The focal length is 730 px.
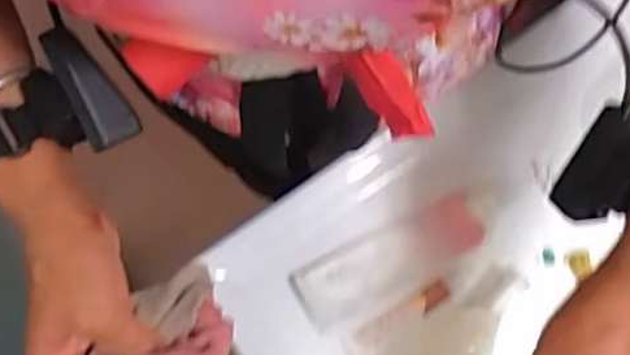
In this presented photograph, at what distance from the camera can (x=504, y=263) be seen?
0.599 meters

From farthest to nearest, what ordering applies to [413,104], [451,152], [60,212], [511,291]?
[451,152]
[511,291]
[60,212]
[413,104]

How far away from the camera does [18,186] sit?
398mm

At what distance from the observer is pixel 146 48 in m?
0.370

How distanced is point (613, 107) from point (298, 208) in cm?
30.2

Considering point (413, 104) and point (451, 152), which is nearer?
point (413, 104)

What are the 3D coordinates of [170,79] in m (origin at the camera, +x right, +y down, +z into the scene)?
(-0.074, -0.050, 0.376)

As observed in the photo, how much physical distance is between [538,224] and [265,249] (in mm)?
235

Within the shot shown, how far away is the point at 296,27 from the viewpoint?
12.53 inches

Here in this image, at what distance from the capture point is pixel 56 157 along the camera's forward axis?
40.5 centimetres

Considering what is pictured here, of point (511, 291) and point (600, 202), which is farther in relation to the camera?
point (511, 291)

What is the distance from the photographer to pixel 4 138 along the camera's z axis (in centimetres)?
39.4

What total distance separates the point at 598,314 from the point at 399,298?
237 millimetres

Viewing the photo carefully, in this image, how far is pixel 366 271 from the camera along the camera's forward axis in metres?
0.608

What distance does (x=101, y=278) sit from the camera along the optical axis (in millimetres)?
402

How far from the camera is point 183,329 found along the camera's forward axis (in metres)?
0.444

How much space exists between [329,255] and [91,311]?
0.832 ft

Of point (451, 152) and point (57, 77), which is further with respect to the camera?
point (451, 152)

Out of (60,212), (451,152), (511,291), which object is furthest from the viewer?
(451,152)

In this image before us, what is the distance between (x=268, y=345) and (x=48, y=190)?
25.4 centimetres

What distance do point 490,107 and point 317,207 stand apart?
176 millimetres

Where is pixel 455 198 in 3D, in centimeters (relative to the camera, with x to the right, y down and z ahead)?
(12.1, 1.8, 62.4)

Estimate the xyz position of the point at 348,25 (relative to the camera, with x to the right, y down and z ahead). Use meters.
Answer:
(0.014, -0.065, 0.314)
